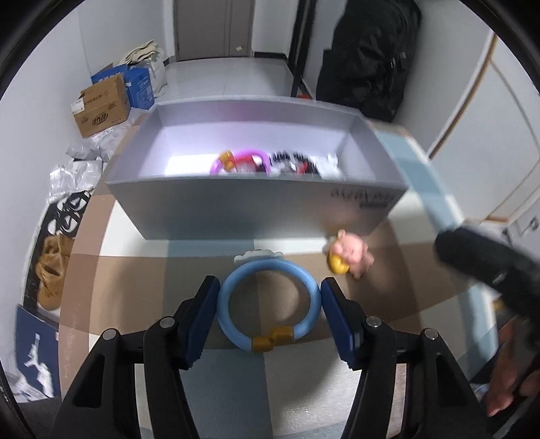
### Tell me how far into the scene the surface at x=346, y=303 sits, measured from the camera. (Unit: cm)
8.5cm

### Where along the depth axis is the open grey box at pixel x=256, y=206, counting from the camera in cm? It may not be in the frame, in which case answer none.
11.6cm

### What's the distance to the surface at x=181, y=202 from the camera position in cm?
10.7cm

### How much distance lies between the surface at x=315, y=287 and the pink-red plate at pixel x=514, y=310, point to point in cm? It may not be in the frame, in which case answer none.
none

